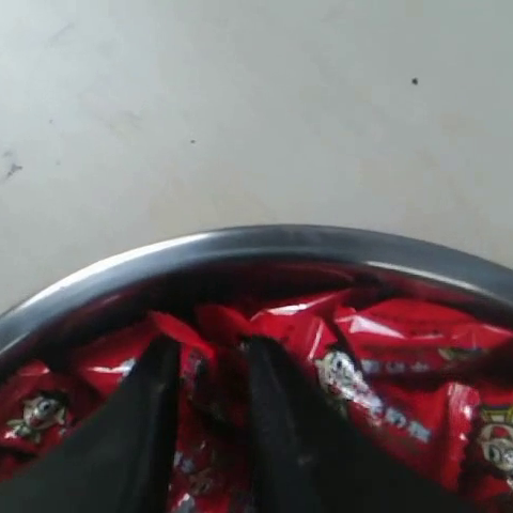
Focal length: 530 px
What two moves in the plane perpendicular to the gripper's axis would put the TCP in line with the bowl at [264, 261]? 1.2 centimeters to the right, 2.4 centimeters up
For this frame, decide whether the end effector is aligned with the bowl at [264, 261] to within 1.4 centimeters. Nope
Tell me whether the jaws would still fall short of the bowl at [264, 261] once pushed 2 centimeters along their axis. Nope
